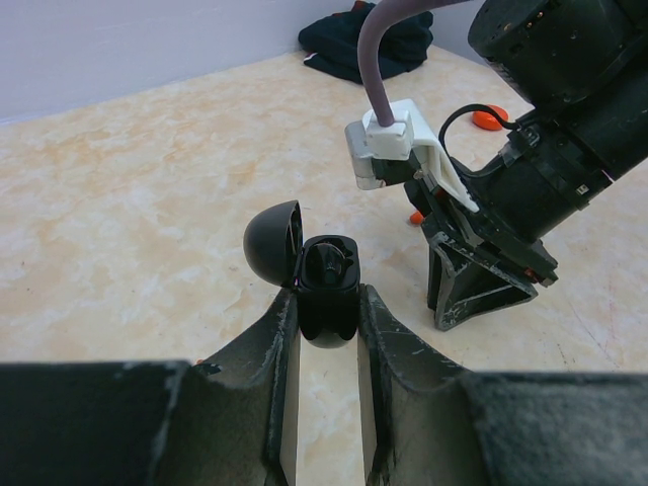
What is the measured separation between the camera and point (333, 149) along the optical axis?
495mm

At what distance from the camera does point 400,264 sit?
1.206 ft

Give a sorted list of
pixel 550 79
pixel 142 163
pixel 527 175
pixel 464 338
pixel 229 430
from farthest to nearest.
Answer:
pixel 142 163 → pixel 464 338 → pixel 527 175 → pixel 550 79 → pixel 229 430

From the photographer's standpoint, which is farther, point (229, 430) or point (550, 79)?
point (550, 79)

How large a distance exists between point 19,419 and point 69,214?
1.381 feet

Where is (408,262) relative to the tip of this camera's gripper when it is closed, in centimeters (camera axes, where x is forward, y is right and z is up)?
(22.0, 7.3, 0.1)

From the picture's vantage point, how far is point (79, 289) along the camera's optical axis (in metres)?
0.32

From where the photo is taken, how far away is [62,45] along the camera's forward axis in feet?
1.56

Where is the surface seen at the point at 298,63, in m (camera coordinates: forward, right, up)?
(0.673, -0.053, 0.308)

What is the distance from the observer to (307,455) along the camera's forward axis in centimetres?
24.8

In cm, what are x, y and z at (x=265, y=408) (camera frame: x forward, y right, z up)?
(6.6, -1.1, -2.8)

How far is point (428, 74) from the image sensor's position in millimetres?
683

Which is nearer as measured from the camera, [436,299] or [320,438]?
[320,438]

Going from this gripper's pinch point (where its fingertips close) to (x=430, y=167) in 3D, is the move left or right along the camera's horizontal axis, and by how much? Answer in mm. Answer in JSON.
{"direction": "right", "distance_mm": 53}

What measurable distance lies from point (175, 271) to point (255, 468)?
300 millimetres

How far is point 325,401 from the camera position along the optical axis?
0.27m

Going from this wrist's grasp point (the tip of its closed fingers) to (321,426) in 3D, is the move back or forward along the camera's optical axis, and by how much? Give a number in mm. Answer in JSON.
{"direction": "forward", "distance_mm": 112}

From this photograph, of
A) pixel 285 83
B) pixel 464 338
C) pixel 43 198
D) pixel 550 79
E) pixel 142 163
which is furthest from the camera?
pixel 285 83

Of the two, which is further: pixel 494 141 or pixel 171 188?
pixel 494 141

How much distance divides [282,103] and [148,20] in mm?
205

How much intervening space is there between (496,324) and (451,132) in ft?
1.03

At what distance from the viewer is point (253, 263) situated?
0.409ft

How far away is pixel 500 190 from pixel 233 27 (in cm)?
54.1

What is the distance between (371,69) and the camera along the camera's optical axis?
15.9 cm

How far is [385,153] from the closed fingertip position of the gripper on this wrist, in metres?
0.08

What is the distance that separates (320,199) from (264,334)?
334 mm

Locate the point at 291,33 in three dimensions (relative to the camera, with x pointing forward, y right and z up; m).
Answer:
(0.684, -0.066, 0.365)
